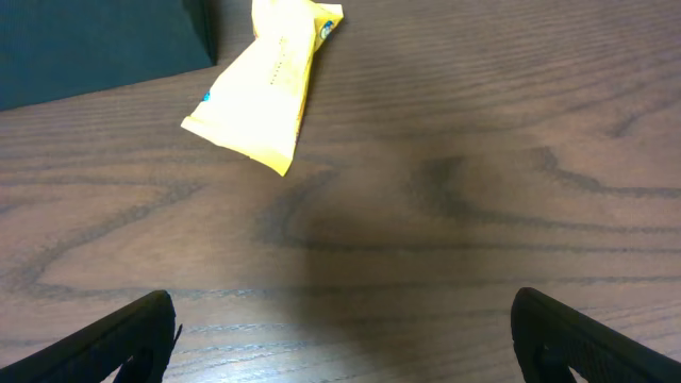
> What planar nudge makes the fingers point straight at the yellow plastic sweet packet in metres?
left by 0.054, up by 0.026
> How far forward must the end effector still travel before its fingertips come level with the yellow plastic sweet packet in metres?
0.131
